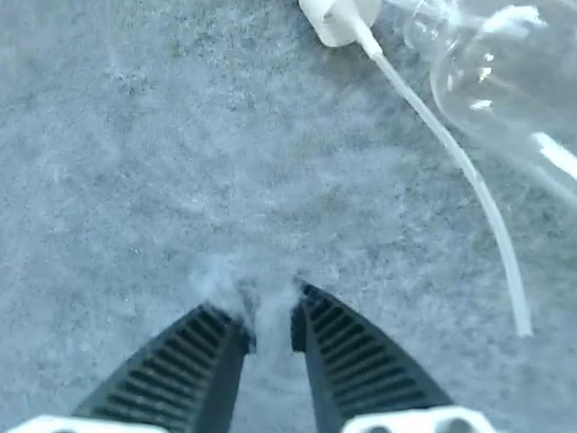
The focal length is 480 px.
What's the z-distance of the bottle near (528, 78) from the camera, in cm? 14.4 cm
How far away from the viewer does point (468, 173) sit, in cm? 14.3 cm
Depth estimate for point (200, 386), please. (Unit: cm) 9.5 cm
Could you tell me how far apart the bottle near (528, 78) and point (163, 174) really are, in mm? 122 mm
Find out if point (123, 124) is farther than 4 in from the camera yes
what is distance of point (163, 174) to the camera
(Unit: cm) 17.3 cm
